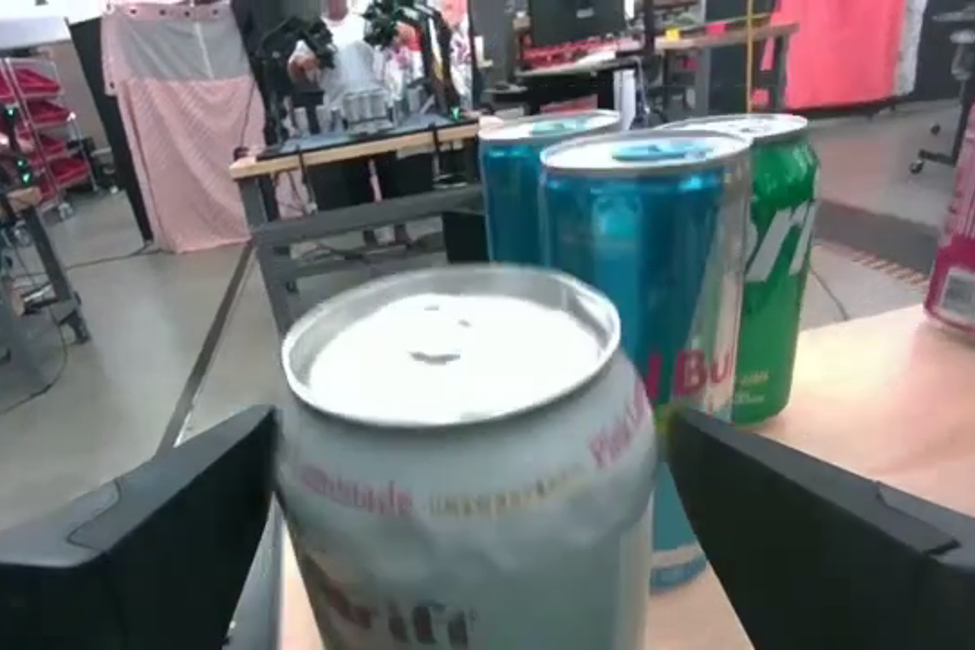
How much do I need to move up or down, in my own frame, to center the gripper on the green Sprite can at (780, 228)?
0.7 inches up
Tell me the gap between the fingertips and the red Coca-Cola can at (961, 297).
about 11.7 inches
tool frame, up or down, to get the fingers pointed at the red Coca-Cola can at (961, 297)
down
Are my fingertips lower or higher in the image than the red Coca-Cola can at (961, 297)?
lower
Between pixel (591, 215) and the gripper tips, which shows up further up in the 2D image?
pixel (591, 215)
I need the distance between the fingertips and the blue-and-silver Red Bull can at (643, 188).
about 2.8 inches
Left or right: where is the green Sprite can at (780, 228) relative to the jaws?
right
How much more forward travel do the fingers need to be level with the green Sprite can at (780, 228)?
about 4.4 inches
